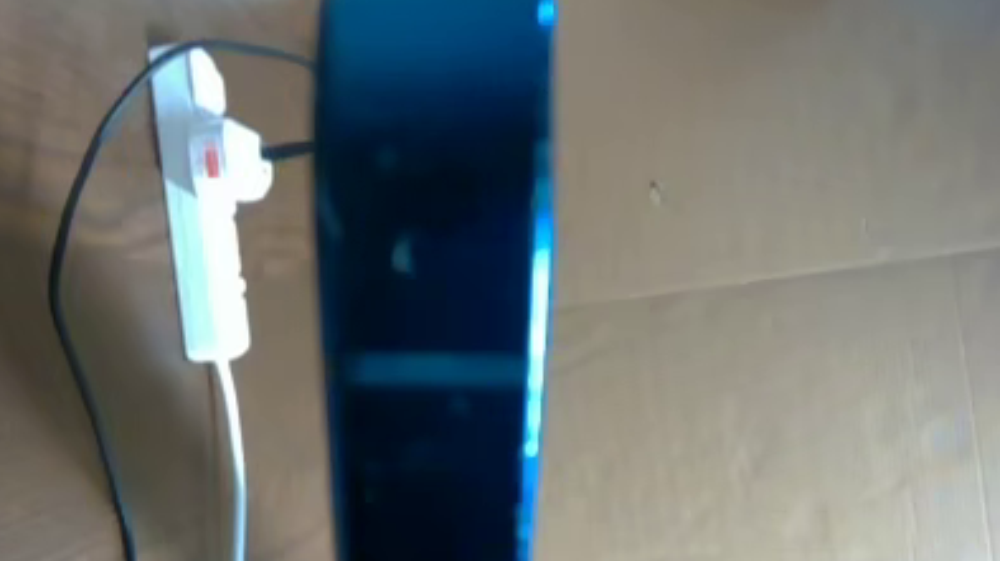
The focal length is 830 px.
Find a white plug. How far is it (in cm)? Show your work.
Position in the image: (219, 173)
Edge pixels: (200, 49), (239, 353)
Size in the image = √((239 − 200)² + (353 − 49)²) = 306 px
Actual size ≈ 20.4 cm
Distance = focal length × actual size / size in the image = 830 × 20.4 / 306 = 55.3 cm
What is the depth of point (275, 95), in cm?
78.9
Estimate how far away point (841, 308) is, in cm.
86.8
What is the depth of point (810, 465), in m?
0.881
